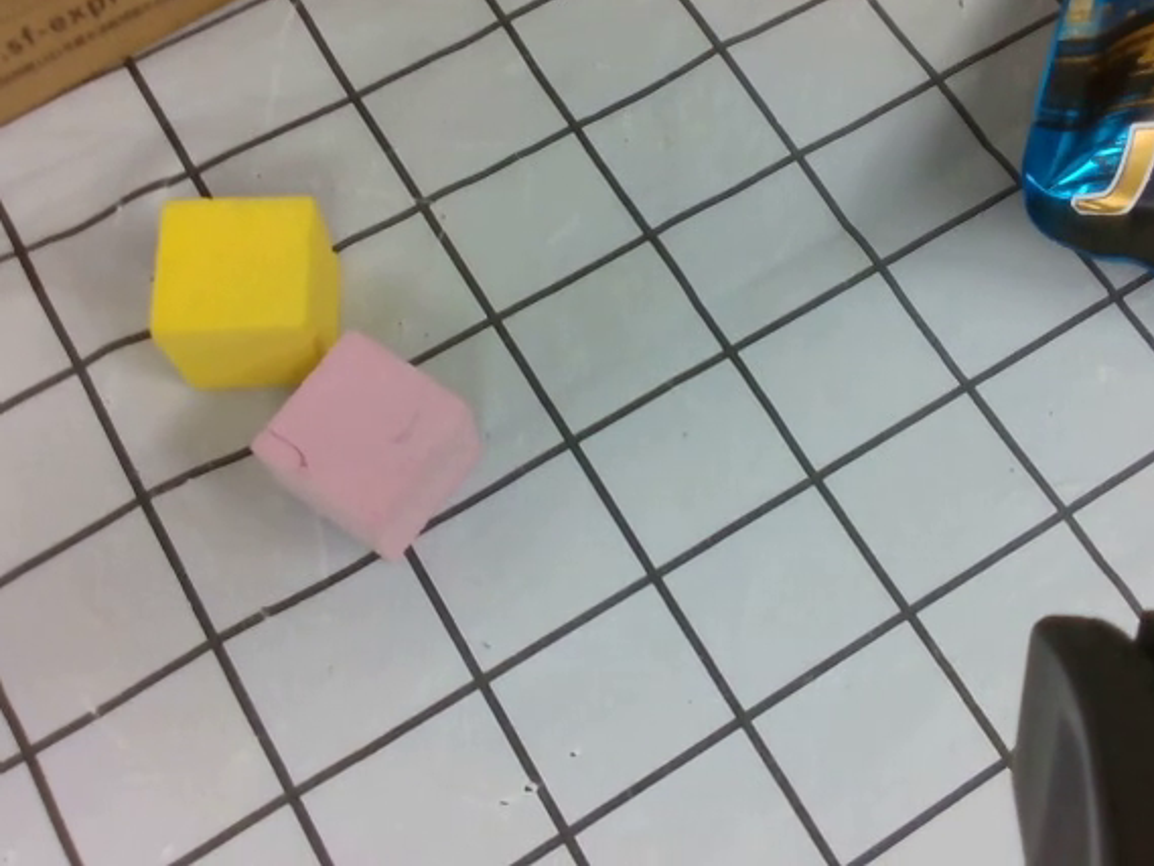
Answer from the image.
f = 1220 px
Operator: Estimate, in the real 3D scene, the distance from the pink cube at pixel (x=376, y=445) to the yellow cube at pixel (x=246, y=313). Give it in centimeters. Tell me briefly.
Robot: Roughly 4.4 cm.
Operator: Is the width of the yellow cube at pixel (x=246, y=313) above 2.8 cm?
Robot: Yes.
